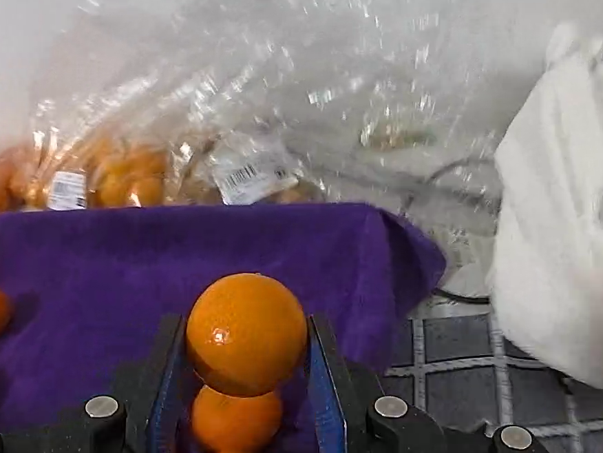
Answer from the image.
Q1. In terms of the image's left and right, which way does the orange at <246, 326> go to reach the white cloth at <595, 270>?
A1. right

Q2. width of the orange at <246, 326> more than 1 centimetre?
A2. Yep

